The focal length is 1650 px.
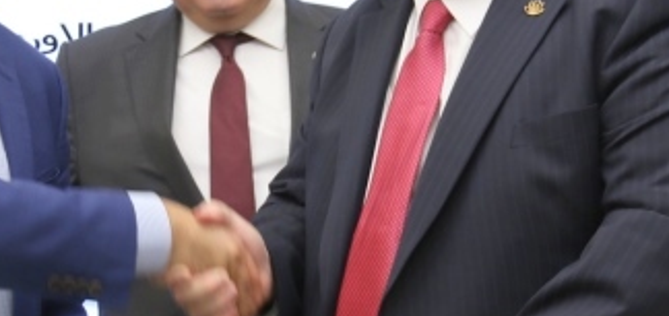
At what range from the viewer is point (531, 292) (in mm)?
2124

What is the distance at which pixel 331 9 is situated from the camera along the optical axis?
11.8 ft

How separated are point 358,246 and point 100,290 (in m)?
0.38

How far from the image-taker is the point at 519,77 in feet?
7.02

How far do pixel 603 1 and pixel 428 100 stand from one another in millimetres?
277

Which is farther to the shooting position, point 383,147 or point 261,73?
point 261,73

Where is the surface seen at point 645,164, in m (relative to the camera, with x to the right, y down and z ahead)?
(0.38, 0.01, 2.05)

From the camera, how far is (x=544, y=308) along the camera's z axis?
205 cm

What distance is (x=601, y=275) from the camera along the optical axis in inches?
78.9

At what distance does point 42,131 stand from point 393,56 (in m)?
0.53

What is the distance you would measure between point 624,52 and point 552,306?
1.11 feet

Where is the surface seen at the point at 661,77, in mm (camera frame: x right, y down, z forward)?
(408, -101, 2088)

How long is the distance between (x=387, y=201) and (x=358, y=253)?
9cm

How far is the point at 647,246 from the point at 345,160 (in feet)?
1.67

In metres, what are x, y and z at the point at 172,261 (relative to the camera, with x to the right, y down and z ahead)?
(-0.21, 0.14, 2.16)

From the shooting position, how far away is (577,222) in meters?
2.13

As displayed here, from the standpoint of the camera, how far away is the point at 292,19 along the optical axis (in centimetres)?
350

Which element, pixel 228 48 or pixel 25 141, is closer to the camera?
pixel 25 141

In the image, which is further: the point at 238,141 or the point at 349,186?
the point at 238,141

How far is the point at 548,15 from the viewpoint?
2171mm

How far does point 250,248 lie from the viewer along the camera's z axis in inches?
94.2
